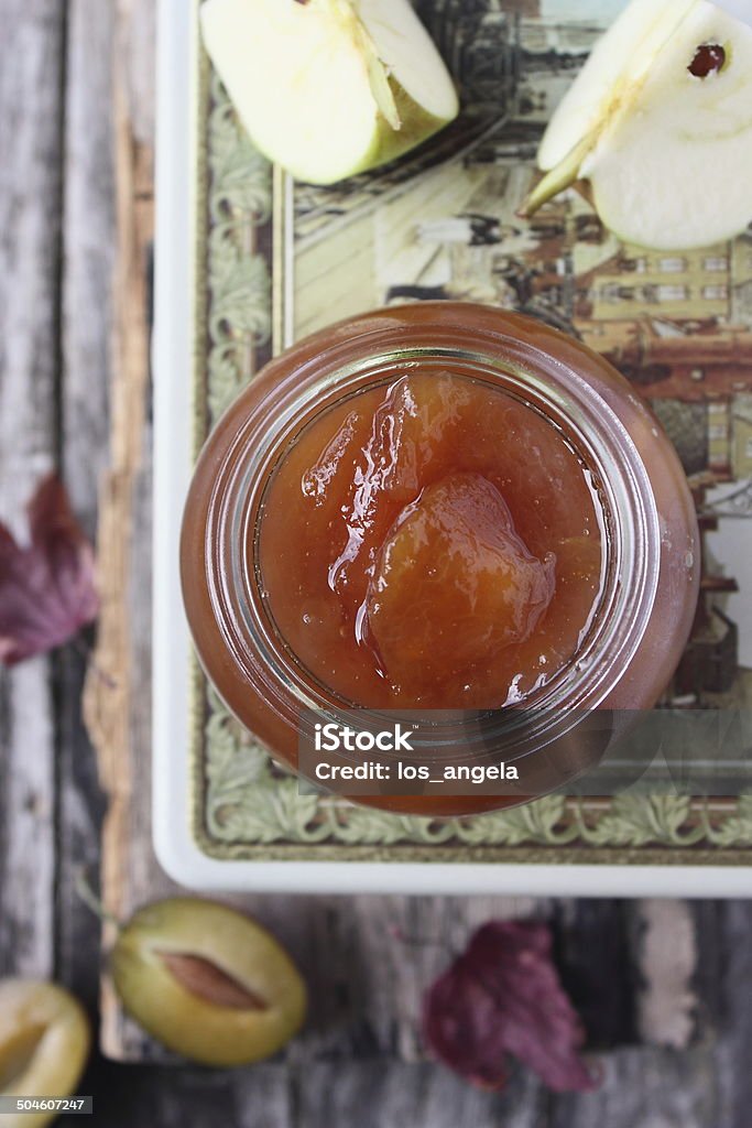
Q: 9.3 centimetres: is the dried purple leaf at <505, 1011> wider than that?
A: No.
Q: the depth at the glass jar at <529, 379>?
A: 26.8 centimetres.
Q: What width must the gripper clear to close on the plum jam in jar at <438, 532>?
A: 8.5 centimetres.
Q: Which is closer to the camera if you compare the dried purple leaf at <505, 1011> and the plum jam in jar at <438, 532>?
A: The plum jam in jar.
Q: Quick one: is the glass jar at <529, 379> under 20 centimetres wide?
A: Yes.
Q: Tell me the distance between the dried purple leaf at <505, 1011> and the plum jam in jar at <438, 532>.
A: 14.5 centimetres.
